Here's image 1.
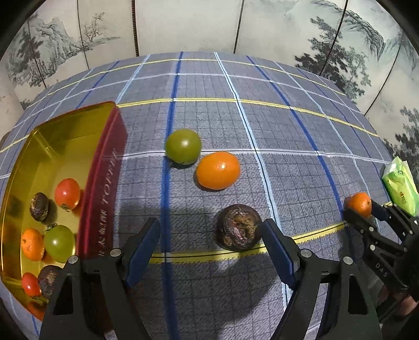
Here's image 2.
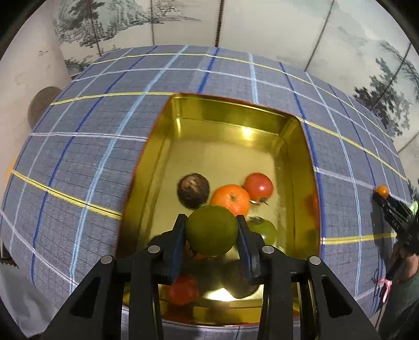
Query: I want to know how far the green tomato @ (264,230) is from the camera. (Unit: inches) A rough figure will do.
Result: 5
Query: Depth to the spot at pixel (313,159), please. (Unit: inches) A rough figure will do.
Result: 9
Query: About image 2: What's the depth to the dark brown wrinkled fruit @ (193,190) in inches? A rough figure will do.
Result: 6
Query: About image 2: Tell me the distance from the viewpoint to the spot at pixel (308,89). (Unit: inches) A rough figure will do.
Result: 13
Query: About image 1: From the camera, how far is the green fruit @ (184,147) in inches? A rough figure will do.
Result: 6
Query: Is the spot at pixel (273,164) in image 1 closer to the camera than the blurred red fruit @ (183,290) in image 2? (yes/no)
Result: No
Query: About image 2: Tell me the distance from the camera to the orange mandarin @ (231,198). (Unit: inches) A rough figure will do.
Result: 6
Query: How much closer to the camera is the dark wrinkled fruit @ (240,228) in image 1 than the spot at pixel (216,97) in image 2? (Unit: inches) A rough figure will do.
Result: 3
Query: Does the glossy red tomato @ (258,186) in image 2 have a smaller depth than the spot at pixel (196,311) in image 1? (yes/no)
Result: No
